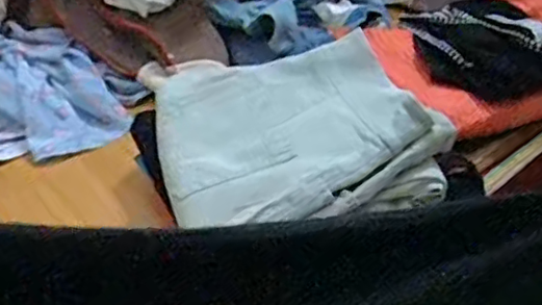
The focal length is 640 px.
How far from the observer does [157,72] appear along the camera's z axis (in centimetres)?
86.4

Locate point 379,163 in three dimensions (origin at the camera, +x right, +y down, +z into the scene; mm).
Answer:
(94, 10, 548)

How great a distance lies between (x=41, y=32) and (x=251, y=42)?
27.2 centimetres

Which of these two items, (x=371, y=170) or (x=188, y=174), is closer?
(x=371, y=170)

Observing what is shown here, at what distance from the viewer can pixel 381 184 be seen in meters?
0.557

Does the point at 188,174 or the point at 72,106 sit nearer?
the point at 188,174

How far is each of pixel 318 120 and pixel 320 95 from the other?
0.137 feet

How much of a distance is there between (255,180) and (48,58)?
42.2 cm

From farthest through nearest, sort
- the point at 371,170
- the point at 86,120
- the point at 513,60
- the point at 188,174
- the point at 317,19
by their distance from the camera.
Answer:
the point at 317,19 → the point at 86,120 → the point at 513,60 → the point at 188,174 → the point at 371,170

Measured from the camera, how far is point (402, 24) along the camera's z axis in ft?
2.877

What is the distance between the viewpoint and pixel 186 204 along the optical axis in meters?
0.588

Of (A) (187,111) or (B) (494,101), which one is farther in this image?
(B) (494,101)

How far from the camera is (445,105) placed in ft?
2.448

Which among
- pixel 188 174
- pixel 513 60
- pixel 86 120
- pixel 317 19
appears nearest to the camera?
pixel 188 174

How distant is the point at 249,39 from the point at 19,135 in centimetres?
31.3

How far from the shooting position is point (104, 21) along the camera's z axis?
0.869 m

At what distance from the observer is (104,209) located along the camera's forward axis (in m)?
0.714

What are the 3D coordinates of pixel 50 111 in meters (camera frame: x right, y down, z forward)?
(-0.266, -0.049, 0.821)

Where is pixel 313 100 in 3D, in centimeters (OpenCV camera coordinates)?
(4.4, -5.3, 65.3)

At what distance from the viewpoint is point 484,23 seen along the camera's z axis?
2.598ft

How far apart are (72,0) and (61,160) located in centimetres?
21.5

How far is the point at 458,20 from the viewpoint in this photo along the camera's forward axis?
2.686ft

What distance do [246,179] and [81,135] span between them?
0.311m
